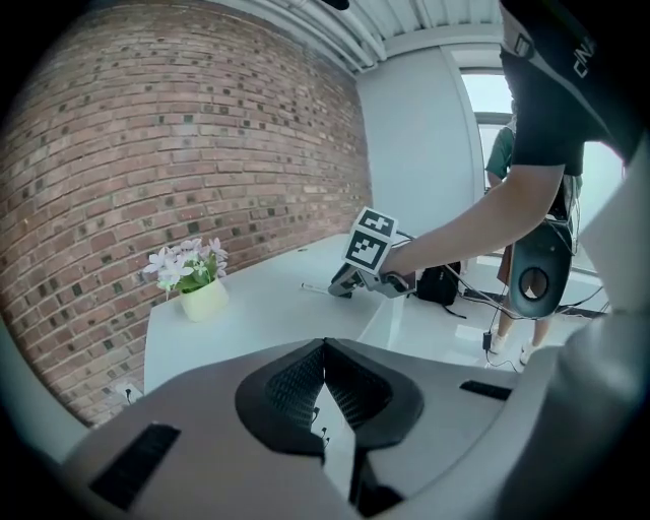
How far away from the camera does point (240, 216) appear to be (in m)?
0.655

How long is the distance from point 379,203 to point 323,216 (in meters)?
0.952

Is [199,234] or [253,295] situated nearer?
[253,295]

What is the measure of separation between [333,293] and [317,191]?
87.3 centimetres

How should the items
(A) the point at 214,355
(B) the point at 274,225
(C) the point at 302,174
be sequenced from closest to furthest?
(A) the point at 214,355, (B) the point at 274,225, (C) the point at 302,174

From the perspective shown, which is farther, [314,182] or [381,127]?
[381,127]

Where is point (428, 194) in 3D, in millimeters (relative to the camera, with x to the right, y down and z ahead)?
(1072, -695, 1360)

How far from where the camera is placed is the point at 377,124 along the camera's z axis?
1.365 metres

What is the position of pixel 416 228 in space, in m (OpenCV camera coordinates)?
(1.015, -0.365, 1.542)

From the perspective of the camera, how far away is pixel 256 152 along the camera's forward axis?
65.0 centimetres

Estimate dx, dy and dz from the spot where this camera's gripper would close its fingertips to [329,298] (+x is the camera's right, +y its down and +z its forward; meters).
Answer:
(0.002, 0.042, 0.277)

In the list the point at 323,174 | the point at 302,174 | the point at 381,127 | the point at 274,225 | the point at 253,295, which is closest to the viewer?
the point at 253,295

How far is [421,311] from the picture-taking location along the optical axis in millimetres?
1275

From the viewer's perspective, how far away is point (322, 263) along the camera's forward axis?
637 mm

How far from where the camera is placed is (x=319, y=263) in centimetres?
64.1

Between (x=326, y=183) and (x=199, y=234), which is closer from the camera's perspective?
(x=199, y=234)

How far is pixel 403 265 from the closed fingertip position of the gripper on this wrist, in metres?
0.214

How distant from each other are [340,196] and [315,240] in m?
0.480

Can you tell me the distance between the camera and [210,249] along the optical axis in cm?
36.8

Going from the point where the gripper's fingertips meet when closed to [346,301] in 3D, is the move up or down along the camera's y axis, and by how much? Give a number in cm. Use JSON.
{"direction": "down", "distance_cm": 4.5}

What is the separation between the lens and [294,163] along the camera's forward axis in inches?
32.89

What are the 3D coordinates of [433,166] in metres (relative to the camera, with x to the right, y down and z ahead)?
(1.096, -0.968, 1.230)

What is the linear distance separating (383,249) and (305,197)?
852mm

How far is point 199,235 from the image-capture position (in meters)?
0.528

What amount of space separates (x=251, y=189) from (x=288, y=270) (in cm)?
45.4

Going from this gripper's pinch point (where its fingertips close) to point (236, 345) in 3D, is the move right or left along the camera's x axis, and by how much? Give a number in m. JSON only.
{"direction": "left", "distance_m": 0.179}

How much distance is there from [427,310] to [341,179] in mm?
1437
